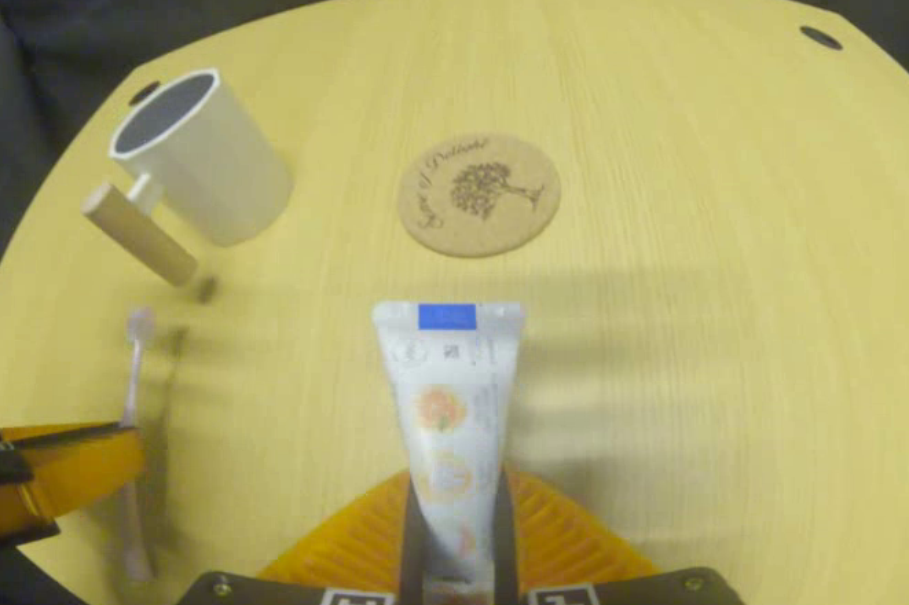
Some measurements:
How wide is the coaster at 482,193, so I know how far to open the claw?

3.7 inches.

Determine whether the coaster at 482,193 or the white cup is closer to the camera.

The white cup.

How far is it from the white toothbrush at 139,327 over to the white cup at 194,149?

4.4 inches.

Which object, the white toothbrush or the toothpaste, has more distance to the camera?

The white toothbrush.

